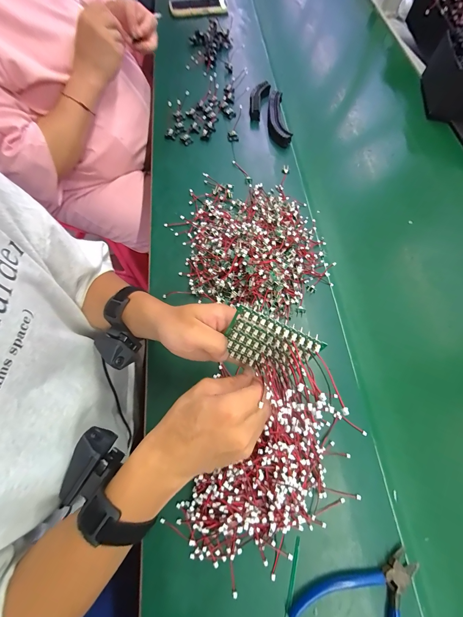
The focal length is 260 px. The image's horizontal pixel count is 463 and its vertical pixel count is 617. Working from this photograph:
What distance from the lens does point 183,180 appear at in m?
0.52

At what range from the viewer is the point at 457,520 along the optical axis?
1.256ft

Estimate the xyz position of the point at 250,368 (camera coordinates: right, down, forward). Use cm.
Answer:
(2.0, 6.4, 27.5)

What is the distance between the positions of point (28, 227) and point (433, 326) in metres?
0.65

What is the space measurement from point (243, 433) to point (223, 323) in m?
0.10

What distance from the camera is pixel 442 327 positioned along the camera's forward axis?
491 mm

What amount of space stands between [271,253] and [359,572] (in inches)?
15.76

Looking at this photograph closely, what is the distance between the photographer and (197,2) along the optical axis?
82.2 centimetres

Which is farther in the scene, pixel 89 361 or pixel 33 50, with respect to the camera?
pixel 33 50

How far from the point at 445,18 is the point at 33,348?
1115mm

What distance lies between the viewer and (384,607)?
0.905 feet

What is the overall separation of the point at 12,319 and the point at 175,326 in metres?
0.13

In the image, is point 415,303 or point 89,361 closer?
point 89,361

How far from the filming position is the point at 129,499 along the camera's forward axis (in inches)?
8.57

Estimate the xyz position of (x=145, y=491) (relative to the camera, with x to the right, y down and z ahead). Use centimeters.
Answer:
(-7.3, 15.6, 22.1)

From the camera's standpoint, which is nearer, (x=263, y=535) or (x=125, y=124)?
(x=263, y=535)

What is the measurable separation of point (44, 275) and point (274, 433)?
1.017 ft

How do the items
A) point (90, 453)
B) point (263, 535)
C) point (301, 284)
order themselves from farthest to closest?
point (301, 284) > point (263, 535) > point (90, 453)

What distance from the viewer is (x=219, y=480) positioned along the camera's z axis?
298mm

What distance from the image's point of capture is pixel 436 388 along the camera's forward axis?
1.457 feet

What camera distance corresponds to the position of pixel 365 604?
10.98 inches

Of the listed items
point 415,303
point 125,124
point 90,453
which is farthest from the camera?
point 125,124

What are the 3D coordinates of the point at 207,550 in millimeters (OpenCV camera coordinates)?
(-27, 272, 292)
